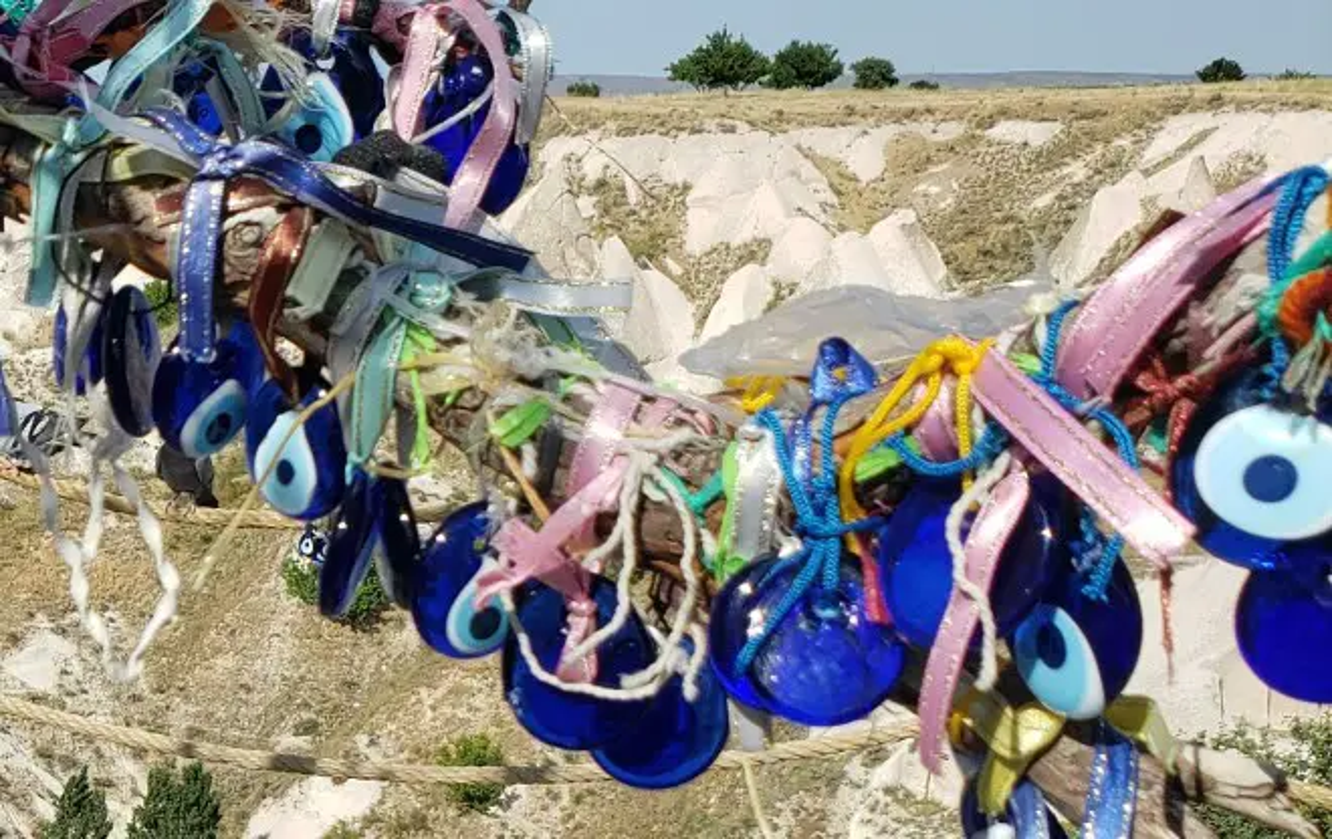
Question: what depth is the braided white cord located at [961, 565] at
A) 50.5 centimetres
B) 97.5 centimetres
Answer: A)

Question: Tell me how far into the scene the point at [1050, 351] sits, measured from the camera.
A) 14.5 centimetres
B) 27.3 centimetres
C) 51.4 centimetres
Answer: C)

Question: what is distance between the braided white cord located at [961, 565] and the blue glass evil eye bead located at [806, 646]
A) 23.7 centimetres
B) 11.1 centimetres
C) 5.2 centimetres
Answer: C)

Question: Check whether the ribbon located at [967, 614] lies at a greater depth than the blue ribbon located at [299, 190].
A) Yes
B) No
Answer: B)

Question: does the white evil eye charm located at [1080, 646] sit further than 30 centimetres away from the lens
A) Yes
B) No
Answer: A)

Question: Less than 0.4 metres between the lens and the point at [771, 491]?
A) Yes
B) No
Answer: B)

